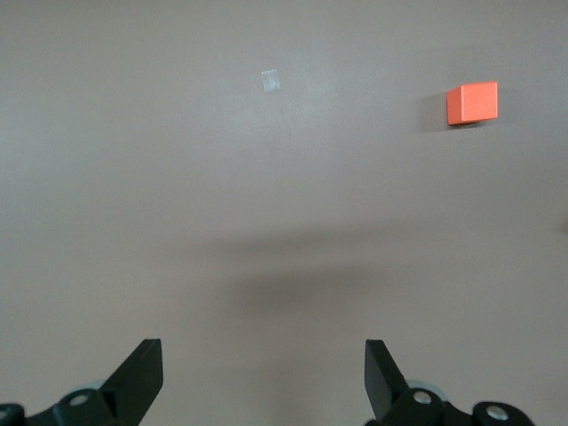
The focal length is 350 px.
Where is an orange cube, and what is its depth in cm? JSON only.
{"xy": [474, 101], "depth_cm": 47.7}
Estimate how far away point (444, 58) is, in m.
0.506
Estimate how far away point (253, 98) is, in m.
0.525
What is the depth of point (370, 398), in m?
0.140
